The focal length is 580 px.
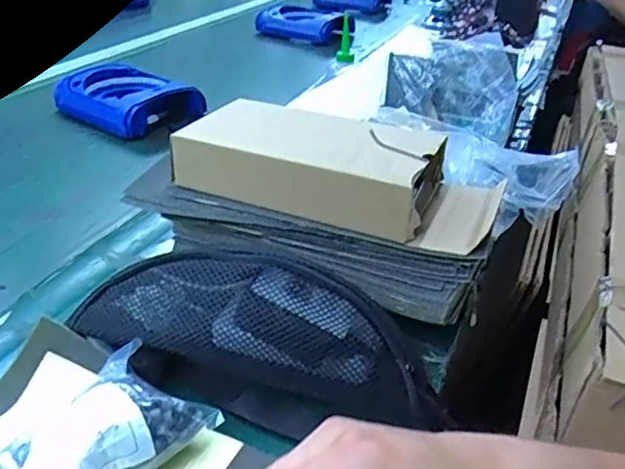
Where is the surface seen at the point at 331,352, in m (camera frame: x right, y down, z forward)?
(0.014, 0.088, 0.430)

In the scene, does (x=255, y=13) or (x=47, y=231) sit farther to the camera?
(x=255, y=13)

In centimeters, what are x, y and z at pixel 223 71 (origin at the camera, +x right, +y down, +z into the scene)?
(-23.5, -42.8, 151.2)

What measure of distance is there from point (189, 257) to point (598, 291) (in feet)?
1.271

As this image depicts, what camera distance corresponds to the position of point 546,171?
0.657 meters

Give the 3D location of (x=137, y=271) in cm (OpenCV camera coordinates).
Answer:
(-13.9, 3.0, 45.8)

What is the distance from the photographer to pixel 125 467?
36.4 centimetres

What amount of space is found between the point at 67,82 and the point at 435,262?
725mm

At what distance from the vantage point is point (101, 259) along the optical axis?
1.979 ft

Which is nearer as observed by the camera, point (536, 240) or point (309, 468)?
point (309, 468)

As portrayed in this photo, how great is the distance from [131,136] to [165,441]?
574mm

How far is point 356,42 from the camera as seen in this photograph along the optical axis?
1.352 metres

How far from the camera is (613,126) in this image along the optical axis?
2.922ft

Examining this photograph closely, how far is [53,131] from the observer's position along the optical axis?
86.4 cm

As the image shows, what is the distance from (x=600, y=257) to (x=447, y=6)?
102.4 cm

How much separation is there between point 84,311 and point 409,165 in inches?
11.35

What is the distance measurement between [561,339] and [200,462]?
0.437 m

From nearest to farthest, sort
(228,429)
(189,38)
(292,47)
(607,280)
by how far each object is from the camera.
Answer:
1. (228,429)
2. (607,280)
3. (292,47)
4. (189,38)

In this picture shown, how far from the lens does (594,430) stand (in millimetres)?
468

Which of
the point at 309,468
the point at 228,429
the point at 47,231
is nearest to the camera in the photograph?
the point at 309,468

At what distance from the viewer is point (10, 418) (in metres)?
0.421

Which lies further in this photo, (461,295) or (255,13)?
(255,13)

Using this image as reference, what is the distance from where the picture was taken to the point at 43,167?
2.526 feet
